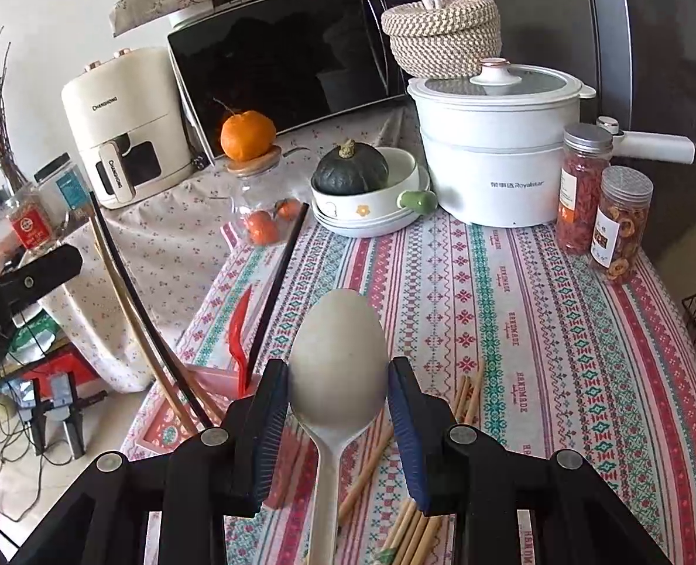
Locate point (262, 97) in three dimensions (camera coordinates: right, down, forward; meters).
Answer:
(-0.142, -0.308, 0.535)

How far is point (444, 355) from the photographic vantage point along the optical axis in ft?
1.061

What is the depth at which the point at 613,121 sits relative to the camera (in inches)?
13.87

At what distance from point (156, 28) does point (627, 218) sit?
976mm

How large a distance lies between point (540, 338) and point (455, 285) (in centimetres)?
11.3

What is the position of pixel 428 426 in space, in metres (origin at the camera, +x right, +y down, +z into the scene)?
(0.020, 0.035, 0.082)

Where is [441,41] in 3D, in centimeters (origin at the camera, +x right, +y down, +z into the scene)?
(11.7, -29.8, 36.3)

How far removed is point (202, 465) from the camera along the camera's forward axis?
6.6 centimetres

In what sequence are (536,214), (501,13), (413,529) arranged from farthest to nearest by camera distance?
(501,13)
(536,214)
(413,529)

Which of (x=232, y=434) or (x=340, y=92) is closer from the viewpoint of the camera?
(x=232, y=434)

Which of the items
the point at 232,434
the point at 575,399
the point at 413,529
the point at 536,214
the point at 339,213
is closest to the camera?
the point at 232,434

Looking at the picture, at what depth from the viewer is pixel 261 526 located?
0.232 metres

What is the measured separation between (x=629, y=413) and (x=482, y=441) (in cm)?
26.0

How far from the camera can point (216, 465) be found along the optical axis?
0.068m

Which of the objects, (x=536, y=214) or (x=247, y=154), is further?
(x=247, y=154)

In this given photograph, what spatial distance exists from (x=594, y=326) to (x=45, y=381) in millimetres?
1196

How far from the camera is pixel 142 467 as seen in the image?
0.067 m

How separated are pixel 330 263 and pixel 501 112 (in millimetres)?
277

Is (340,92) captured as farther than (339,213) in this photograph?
Yes

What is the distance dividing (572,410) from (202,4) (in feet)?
2.252

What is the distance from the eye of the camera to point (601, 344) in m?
0.277

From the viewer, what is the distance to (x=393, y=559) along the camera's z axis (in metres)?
0.194

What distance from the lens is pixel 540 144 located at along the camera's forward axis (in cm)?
33.3
